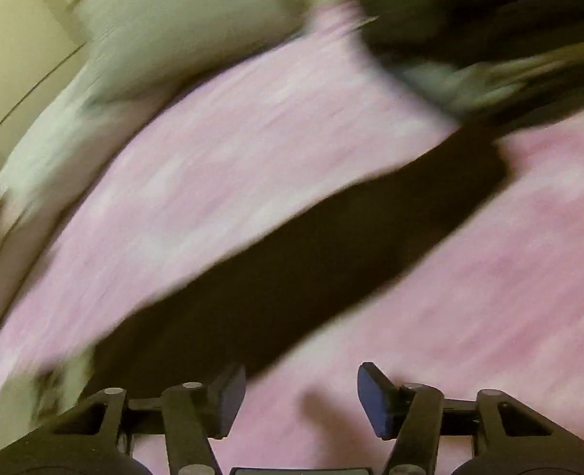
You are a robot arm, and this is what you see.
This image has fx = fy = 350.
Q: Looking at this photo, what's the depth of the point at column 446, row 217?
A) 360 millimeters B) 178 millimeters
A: B
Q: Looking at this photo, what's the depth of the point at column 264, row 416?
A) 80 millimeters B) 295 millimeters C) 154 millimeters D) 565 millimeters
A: C
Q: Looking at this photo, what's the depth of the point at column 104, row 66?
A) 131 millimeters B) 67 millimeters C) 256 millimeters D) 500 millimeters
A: D
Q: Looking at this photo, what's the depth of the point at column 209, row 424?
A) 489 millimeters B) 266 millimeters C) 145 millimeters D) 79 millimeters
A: D
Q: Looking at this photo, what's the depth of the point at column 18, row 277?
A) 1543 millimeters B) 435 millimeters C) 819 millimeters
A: B
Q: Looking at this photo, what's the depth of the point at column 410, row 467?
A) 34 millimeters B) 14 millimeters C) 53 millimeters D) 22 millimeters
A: C
